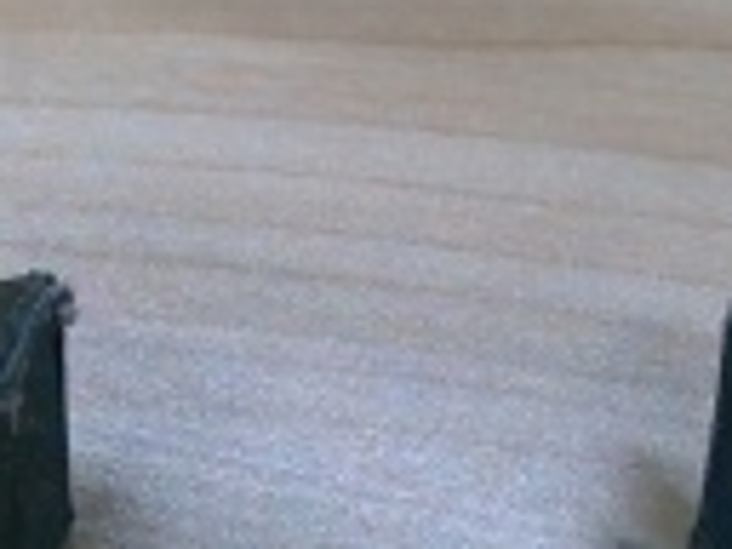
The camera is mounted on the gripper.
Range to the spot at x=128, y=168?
126 mm
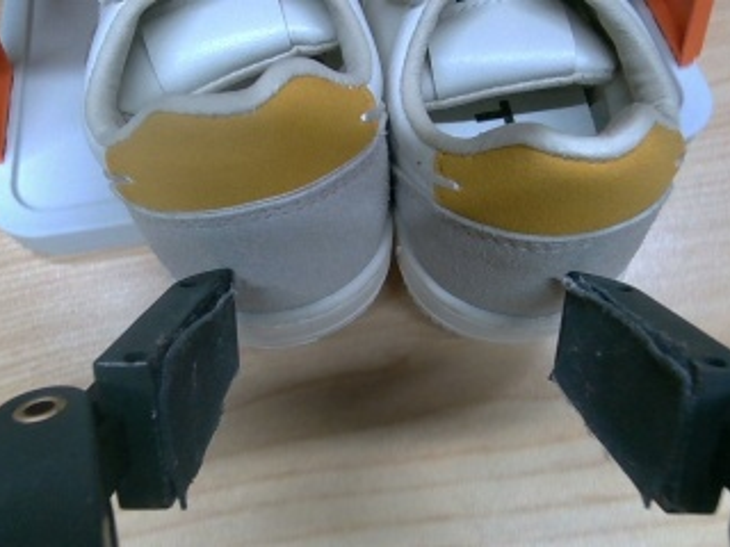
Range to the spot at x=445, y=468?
136 mm
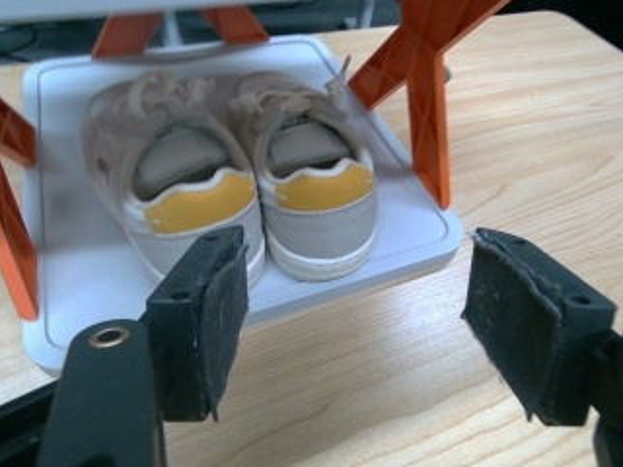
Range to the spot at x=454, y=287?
247 mm
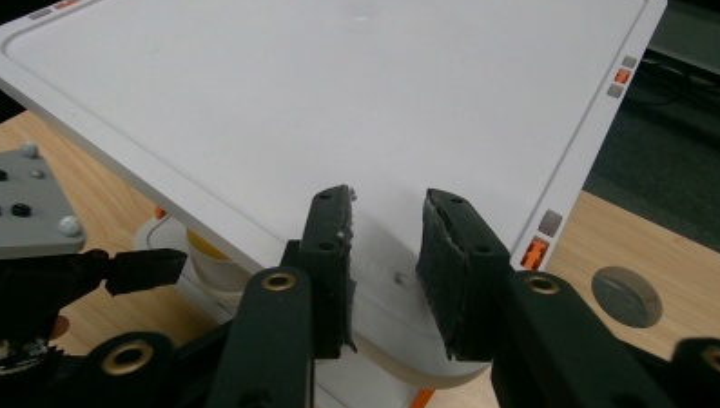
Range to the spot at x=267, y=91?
160 mm
